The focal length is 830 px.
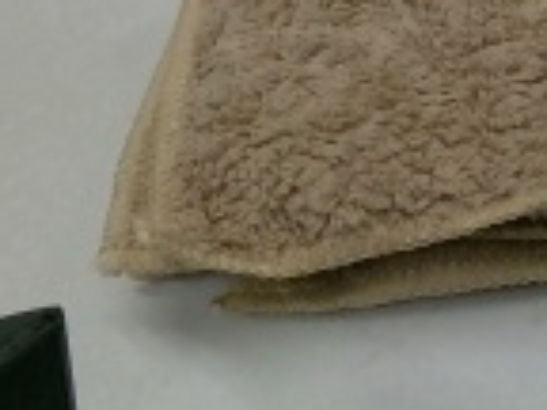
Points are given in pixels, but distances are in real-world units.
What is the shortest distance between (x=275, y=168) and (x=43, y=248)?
69 mm

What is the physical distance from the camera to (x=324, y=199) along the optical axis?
157 mm

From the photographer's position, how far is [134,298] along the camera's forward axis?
0.184 metres

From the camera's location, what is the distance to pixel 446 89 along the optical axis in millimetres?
168

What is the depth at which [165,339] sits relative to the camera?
0.174m

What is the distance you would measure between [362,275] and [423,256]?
0.013 m

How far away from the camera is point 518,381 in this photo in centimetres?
14.1

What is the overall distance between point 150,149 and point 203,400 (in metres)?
0.058

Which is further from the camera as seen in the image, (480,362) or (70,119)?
(70,119)

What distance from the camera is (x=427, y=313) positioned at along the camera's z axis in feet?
0.516

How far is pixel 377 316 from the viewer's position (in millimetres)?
160

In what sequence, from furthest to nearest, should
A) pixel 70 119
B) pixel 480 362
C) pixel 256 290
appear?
pixel 70 119
pixel 256 290
pixel 480 362

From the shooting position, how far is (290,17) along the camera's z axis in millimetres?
203

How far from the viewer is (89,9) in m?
0.273

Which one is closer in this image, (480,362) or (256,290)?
(480,362)

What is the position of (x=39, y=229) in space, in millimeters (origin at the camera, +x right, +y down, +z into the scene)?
(-55, 7, 209)

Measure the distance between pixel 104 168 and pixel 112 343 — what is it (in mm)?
56

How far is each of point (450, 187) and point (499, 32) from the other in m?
0.048

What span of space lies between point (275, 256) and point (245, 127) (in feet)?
0.112

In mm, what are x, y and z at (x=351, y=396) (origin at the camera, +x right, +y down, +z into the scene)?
(15, 36, 150)

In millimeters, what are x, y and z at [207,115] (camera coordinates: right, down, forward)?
(-13, -19, 182)

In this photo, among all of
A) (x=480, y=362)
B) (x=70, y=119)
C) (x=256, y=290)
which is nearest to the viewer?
(x=480, y=362)
